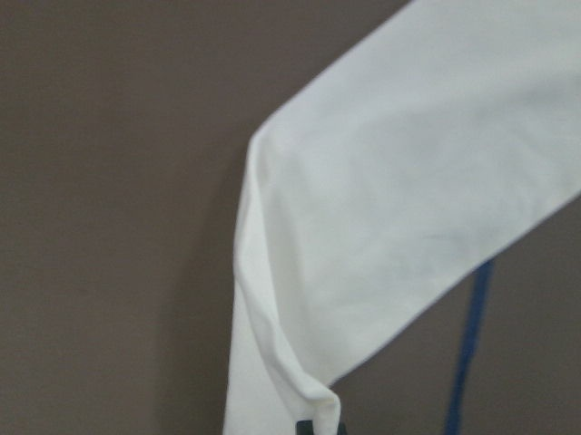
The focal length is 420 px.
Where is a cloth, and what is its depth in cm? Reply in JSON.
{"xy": [430, 147], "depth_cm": 20.4}
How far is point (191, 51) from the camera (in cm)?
17.6
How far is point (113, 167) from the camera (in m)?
0.179
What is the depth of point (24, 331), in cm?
18.4
